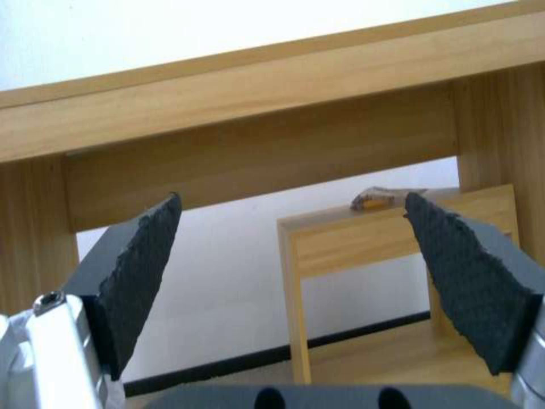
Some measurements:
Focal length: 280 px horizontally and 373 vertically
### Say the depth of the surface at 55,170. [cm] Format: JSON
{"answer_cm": 81.0}

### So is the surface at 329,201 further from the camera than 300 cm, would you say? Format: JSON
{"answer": false}

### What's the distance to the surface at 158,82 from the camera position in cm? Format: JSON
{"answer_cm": 52.6}

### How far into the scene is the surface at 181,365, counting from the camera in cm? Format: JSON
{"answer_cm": 119.4}

